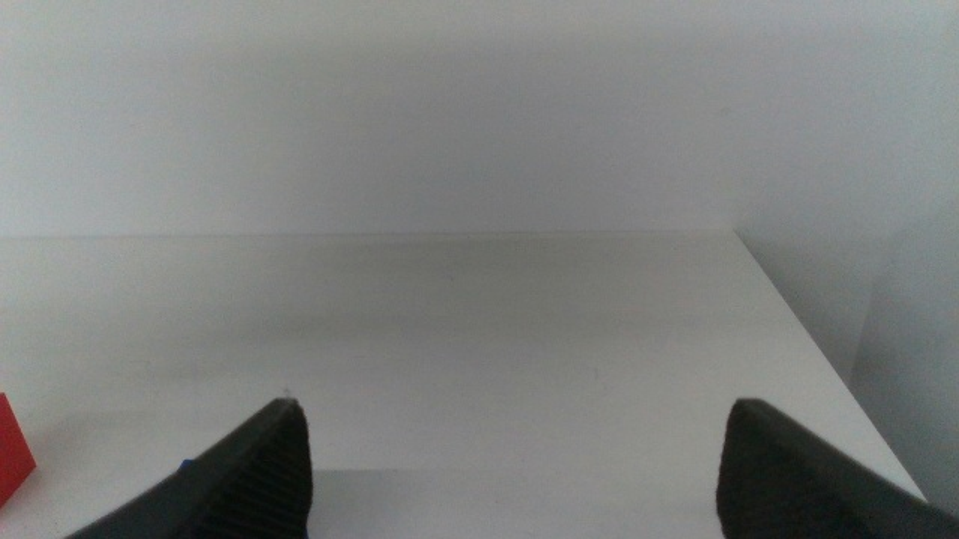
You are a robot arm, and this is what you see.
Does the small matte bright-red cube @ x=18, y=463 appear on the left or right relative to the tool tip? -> left
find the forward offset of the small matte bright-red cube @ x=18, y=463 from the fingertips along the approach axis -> 20.7 cm
